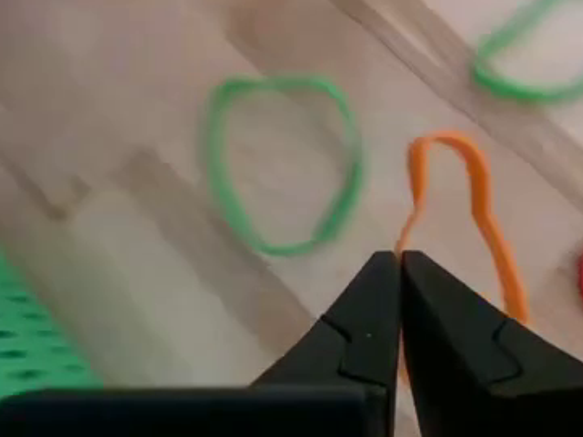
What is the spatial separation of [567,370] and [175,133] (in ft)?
0.516

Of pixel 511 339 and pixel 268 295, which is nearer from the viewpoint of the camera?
pixel 511 339

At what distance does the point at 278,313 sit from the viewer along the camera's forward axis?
0.579ft

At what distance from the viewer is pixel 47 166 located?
19.9 cm

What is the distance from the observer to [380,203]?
17.3 cm

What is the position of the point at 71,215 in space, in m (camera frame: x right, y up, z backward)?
(-0.076, 0.001, -0.195)

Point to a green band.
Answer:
[281,162]

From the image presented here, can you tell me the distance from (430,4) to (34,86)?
0.479 feet

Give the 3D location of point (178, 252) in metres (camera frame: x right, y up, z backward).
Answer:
(-0.038, -0.011, -0.185)

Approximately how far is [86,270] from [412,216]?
0.113m

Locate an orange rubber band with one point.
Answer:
[467,203]

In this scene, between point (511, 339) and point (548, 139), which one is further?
point (548, 139)

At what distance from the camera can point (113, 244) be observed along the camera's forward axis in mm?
190

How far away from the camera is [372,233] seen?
0.172 metres

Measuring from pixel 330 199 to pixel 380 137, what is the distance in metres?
0.027

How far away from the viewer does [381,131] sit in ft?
0.574

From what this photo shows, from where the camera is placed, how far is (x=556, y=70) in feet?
0.539

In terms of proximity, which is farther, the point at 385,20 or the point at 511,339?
the point at 385,20

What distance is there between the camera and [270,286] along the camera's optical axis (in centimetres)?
17.8
